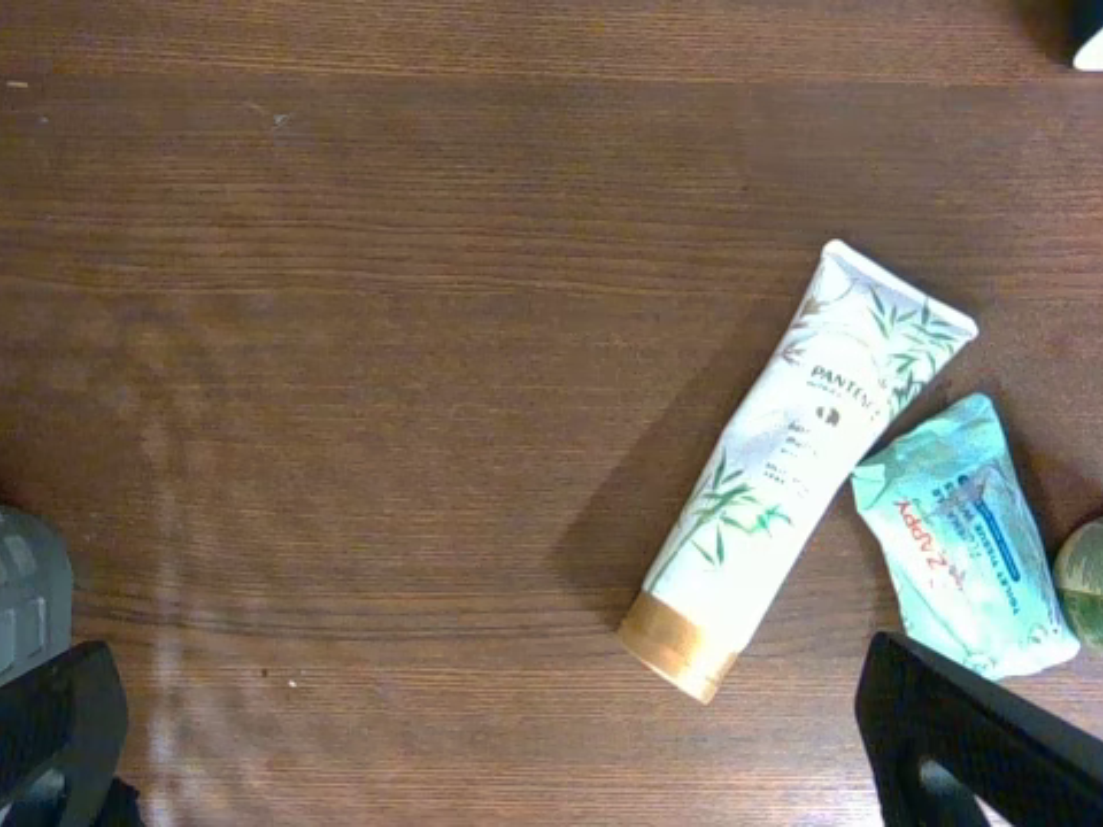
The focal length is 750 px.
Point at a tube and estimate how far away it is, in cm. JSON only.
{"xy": [874, 336], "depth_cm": 33.0}
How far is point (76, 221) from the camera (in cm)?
35.5
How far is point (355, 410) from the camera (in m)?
0.35
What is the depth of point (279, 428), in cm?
35.3
